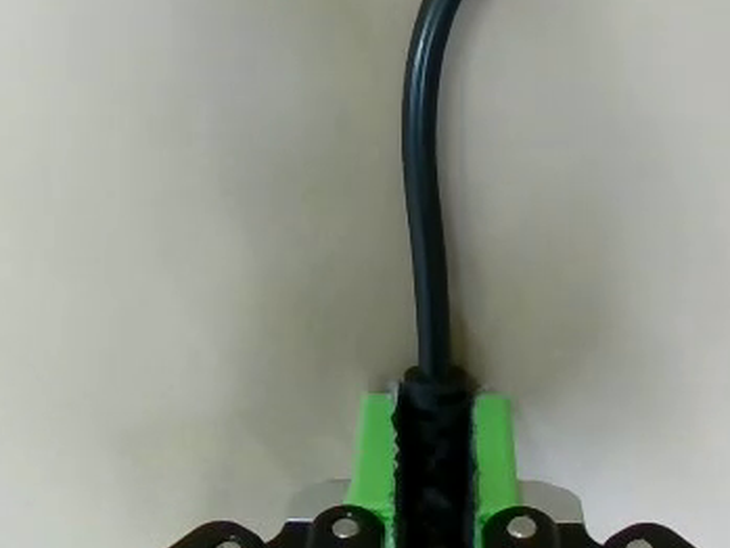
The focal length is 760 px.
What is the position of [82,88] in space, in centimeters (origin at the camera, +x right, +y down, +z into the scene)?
(-5.6, -3.6, 13.8)

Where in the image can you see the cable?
[425, 155]

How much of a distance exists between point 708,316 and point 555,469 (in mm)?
50

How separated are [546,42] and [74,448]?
0.136 metres

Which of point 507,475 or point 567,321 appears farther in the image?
point 567,321

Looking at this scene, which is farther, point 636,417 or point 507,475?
point 636,417

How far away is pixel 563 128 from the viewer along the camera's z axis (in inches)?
5.58

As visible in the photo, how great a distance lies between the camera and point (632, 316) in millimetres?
155

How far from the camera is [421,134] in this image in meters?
0.138

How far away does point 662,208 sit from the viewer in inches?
5.79

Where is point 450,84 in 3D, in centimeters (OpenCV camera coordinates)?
(1.6, -3.6, 13.9)

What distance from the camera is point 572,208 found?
0.147 meters

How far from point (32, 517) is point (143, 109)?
0.107m

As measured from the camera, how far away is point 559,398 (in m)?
0.162

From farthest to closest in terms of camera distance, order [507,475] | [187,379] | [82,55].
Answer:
[187,379], [82,55], [507,475]

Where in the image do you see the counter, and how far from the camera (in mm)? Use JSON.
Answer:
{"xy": [44, 134], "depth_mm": 141}

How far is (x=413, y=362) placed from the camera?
158 millimetres

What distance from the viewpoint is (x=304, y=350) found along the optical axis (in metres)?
0.157

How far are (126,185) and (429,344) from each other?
0.068 meters
